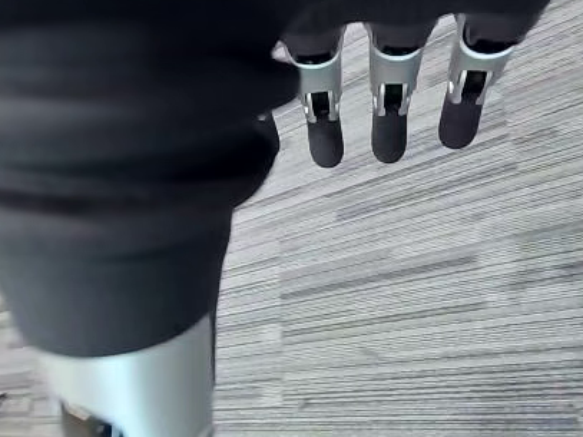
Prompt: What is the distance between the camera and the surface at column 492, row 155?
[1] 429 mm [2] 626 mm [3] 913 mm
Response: [2]

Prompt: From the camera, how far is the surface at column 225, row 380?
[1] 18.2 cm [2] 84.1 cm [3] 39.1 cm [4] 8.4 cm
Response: [2]

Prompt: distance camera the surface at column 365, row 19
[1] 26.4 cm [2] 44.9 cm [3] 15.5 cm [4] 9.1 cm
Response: [4]

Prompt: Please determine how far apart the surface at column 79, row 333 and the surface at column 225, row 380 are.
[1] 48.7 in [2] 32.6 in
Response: [2]

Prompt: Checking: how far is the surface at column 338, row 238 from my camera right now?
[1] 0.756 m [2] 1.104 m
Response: [1]

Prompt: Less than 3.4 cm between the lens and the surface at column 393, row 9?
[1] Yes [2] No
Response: [2]

